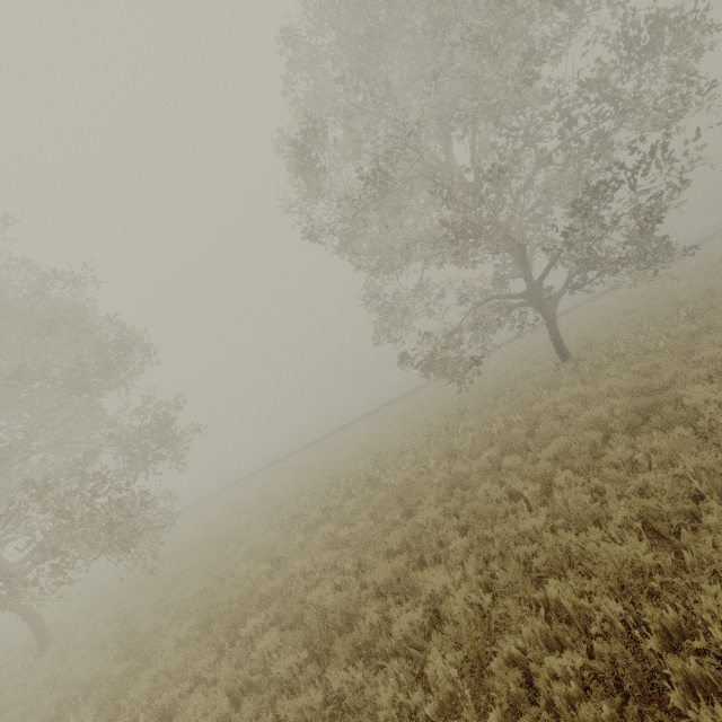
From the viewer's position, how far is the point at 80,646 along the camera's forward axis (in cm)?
1134

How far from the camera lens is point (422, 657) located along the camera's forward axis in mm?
4793

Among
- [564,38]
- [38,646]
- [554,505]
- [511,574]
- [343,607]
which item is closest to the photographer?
[511,574]

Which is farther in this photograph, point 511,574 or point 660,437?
point 660,437

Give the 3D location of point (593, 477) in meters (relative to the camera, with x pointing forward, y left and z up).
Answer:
(6.28, -4.05, -2.03)

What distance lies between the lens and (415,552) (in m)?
7.03

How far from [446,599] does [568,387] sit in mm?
8544

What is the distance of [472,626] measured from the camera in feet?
14.1

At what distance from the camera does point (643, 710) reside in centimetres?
322

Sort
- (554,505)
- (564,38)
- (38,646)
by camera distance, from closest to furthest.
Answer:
1. (554,505)
2. (564,38)
3. (38,646)

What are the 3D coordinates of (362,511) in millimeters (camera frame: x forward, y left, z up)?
(10336, -48, -4312)

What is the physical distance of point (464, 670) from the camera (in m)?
4.10

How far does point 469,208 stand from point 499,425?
22.8 feet

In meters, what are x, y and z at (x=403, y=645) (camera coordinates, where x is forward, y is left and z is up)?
(5.05, -0.59, -3.99)

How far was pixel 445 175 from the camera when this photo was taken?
14.5 m

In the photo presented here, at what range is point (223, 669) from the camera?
6570 millimetres

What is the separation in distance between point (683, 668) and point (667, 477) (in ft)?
9.03

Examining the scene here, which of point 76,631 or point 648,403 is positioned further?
point 76,631

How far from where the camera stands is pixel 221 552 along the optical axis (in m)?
13.4

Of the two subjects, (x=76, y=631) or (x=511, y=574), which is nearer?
(x=511, y=574)

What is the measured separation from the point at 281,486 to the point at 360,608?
49.7 feet

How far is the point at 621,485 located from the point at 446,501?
3.73 metres

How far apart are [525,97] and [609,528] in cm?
1177
